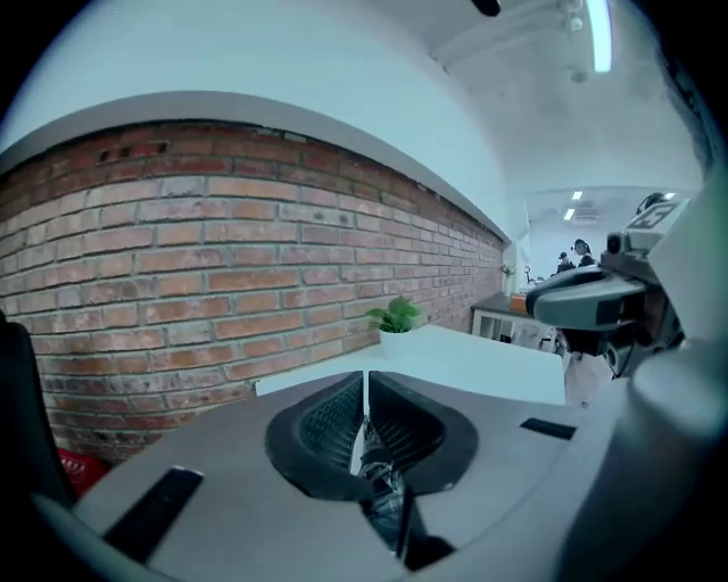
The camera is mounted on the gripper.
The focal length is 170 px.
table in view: Yes
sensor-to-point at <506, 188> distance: 60.1 inches
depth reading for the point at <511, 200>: 65.3 inches
